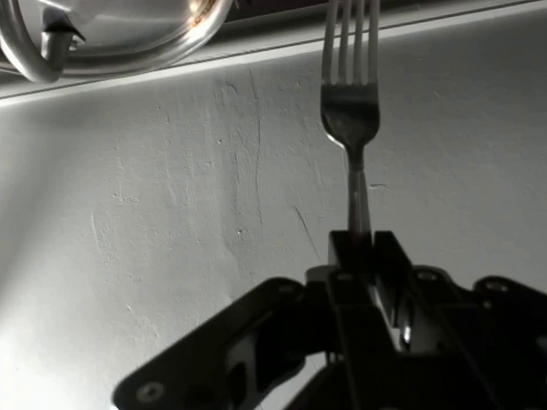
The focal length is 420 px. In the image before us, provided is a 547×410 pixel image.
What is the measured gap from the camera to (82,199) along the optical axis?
1.652 feet

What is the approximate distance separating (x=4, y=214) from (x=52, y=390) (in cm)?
21.6

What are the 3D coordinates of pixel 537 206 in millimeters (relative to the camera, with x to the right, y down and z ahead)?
(264, 2, 410)

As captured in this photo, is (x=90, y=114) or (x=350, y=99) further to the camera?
(x=90, y=114)

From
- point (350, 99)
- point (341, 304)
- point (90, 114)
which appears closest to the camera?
point (341, 304)

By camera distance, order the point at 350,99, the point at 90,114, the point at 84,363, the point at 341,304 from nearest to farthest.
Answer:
the point at 341,304, the point at 350,99, the point at 84,363, the point at 90,114

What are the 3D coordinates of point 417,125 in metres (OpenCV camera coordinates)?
(0.156, -0.086, 0.448)

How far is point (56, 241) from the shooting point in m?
0.499

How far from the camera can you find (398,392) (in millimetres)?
72

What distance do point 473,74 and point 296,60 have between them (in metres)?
0.197

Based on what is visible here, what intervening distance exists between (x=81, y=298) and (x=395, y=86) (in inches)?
16.70

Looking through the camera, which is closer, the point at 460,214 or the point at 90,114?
the point at 460,214

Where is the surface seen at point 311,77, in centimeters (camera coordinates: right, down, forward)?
(4.5, -14.8, 48.1)

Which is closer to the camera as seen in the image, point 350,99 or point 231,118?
point 350,99

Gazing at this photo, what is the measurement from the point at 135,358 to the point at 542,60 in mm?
540

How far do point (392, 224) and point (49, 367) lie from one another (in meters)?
0.405

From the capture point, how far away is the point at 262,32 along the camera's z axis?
48.6 centimetres

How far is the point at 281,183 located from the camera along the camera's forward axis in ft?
1.517

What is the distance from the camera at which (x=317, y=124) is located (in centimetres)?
46.8

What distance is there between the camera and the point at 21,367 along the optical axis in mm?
474

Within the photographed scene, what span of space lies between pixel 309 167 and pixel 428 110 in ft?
0.470

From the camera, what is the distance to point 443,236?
1.381ft

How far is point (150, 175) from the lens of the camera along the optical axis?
49.3 cm
